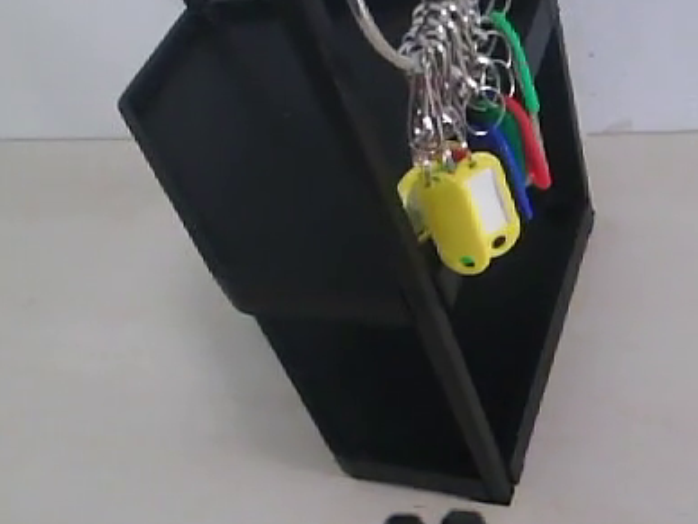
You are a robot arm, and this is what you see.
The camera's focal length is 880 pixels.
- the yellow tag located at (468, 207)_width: 1.4 in
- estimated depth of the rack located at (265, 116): 18.7 in
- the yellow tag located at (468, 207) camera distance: 13.5 in
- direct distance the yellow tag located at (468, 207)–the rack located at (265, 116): 7.2 in
